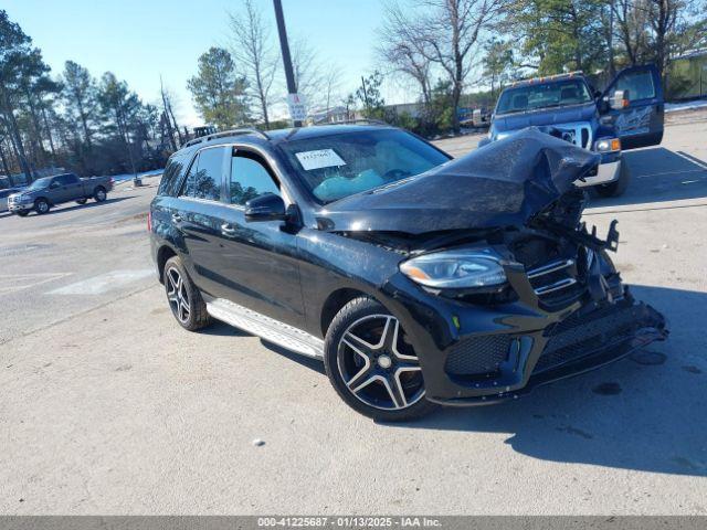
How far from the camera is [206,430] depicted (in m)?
3.66

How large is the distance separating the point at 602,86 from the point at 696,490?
34887mm

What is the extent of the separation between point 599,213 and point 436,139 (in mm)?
29286

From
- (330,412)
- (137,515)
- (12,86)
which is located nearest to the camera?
(137,515)

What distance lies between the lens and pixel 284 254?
3.85 m

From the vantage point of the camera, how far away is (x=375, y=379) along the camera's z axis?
3328 millimetres

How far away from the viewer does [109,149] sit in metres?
63.3

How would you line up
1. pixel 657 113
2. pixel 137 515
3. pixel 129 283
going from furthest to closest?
pixel 657 113 > pixel 129 283 > pixel 137 515

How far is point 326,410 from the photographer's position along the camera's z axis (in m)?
3.68

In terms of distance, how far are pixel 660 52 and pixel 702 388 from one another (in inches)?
1455

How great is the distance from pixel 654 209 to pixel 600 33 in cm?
3387

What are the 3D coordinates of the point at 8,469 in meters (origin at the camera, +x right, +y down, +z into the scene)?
(-2.07, 1.23, 3.47)

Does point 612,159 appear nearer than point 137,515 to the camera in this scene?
No

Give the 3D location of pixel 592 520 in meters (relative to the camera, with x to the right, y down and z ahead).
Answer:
(1.01, 1.08, 2.44)

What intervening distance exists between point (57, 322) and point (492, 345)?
17.9 feet

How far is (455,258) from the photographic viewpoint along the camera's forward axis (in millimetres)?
2979

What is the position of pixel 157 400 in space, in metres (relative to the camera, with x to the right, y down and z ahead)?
(-1.42, 0.98, 4.16)

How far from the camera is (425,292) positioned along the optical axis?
117 inches

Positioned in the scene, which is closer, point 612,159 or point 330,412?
point 330,412

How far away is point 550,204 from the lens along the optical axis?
10.4 feet

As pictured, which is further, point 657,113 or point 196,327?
point 657,113

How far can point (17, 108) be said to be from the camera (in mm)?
55531

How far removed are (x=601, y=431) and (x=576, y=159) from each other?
153 centimetres
